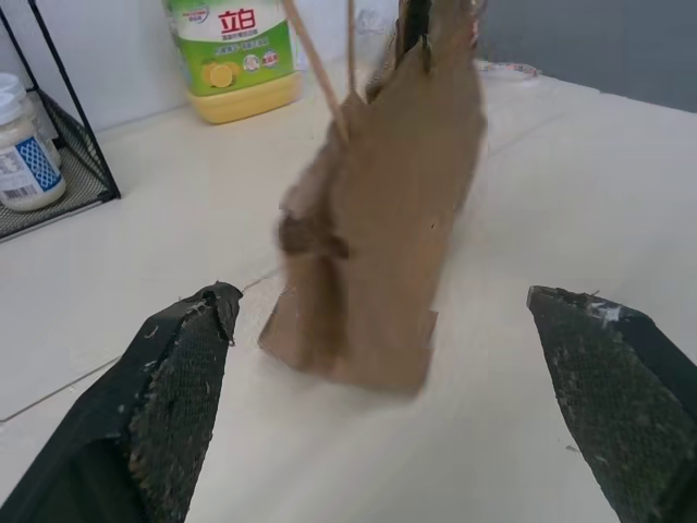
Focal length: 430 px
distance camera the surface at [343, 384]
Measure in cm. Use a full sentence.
Measured from the camera, the surface at [343, 384] is 25.6 cm away.
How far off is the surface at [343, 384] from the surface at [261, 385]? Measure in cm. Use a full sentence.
Taking depth into account, the surface at [261, 385] and the surface at [343, 384] are 4.9 cm apart.
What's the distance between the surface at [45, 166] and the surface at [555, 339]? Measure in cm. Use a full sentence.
The real-world distance between the surface at [45, 166] and the surface at [555, 339] is approximately 46.8 cm.
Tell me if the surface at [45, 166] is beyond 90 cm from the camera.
no
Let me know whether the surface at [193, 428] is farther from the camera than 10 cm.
no
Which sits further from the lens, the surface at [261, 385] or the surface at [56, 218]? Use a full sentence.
Of the two, the surface at [56, 218] and the surface at [261, 385], the farther is the surface at [56, 218].
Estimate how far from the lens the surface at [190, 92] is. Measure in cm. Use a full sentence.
The surface at [190, 92] appears at a camera distance of 52.8 cm.
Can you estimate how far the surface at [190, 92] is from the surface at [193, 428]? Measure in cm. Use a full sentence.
The distance separating the surface at [193, 428] and the surface at [190, 92] is roughly 54.1 cm.
